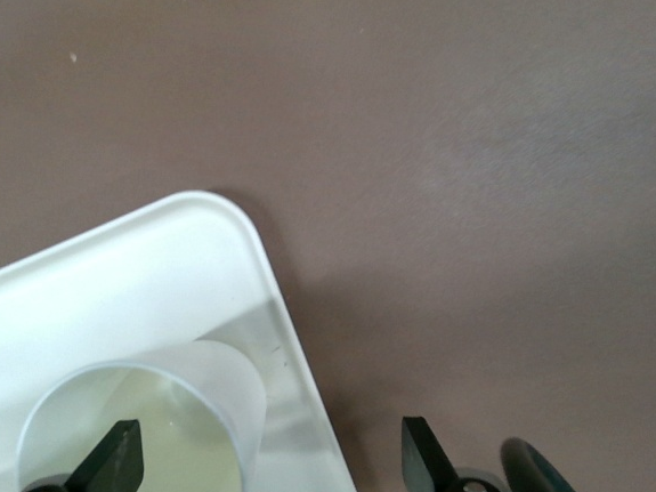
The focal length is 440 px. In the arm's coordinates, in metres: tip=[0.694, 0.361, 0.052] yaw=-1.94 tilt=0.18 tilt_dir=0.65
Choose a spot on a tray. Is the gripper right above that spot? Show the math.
Tray: pixel (175, 273)
Going straight down, the gripper lands at: (292, 387)
Offset right in the image ≈ -0.057 m
Offset up in the image ≈ 0.055 m
Image right, in the arm's axes = (cos(yaw), sin(yaw)) = (cos(-1.94), sin(-1.94)) = (-0.361, -0.933)
Image up, in the arm's axes = (-sin(yaw), cos(yaw)) = (0.933, -0.361)
Move = offset right × image right + offset up × image up = -0.057 × (-0.361, -0.933) + 0.055 × (0.933, -0.361) = (0.072, 0.033) m
New position = tip + move = (0.694, 0.361) + (0.072, 0.033) = (0.766, 0.394) m
Distance to move = √(0.072² + 0.033²) = 0.079 m
Lined up (within 0.02 m)? 0.079 ≥ 0.02, so no
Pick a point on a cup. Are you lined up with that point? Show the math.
Cup: pixel (208, 473)
Going straight down, the gripper lands at: (292, 387)
Offset right in the image ≈ -0.037 m
Offset up in the image ≈ -0.036 m
Image right, in the arm's axes = (cos(yaw), sin(yaw)) = (cos(-1.94), sin(-1.94)) = (-0.361, -0.933)
Image up, in the arm's axes = (-sin(yaw), cos(yaw)) = (0.933, -0.361)
Move = offset right × image right + offset up × image up = -0.037 × (-0.361, -0.933) + (-0.036) × (0.933, -0.361) = (-0.020, 0.048) m
New position = tip + move = (0.694, 0.361) + (-0.020, 0.048) = (0.674, 0.409) m
Distance to move = √((-0.020)² + 0.048²) = 0.052 m
Lined up (within 0.02 m)? 0.052 ≥ 0.02, so no
